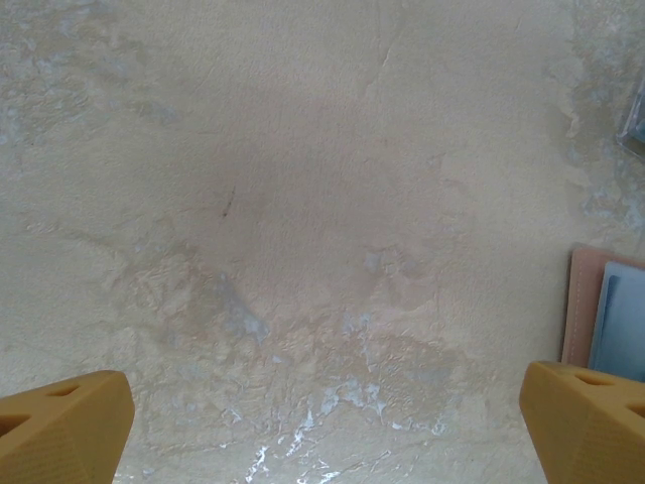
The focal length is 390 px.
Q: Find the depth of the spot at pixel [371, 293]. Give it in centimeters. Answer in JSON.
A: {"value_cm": 18.8}
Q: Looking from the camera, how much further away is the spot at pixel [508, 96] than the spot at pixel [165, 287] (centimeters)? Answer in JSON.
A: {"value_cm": 4.4}
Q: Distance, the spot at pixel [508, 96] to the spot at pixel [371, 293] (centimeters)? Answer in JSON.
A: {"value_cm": 13.5}
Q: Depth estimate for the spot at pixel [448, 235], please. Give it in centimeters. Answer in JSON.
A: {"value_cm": 19.9}
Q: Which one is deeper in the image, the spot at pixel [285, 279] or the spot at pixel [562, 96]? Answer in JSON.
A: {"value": "spot at pixel [562, 96]"}
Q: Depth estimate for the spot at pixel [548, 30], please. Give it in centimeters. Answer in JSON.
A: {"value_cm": 22.6}
